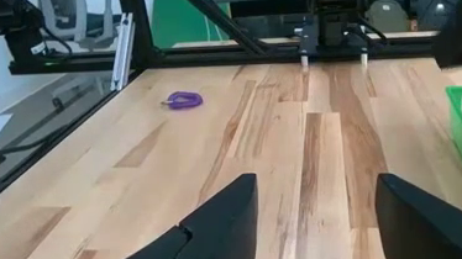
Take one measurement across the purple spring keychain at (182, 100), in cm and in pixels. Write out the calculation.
Physical size ≈ 5.6 cm
Edges: (166, 100), (201, 100)
Apparent size = 201 - 166 = 35 px
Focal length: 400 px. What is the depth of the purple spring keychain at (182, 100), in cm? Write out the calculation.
Distance from the camera = focal length * physical size / apparent size = 400 * 5.6 / 35 = 64.0 cm
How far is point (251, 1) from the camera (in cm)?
116.5
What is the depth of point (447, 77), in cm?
62.5
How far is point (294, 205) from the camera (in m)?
0.37
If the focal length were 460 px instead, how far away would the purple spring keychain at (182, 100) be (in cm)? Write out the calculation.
Distance from the camera = focal length * physical size / apparent size = 460 * 5.6 / 35 = 73.6 cm
